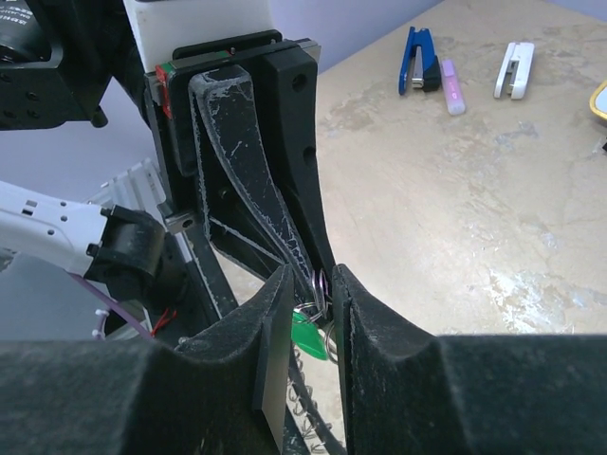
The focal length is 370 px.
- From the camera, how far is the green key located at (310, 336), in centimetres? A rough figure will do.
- 18 centimetres
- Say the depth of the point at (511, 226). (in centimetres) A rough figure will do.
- 44 centimetres
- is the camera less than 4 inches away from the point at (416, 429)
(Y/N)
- Y
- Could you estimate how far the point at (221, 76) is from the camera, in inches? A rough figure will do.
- 5 inches
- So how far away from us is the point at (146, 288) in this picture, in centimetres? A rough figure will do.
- 42 centimetres
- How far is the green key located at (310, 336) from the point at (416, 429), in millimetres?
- 140 millimetres
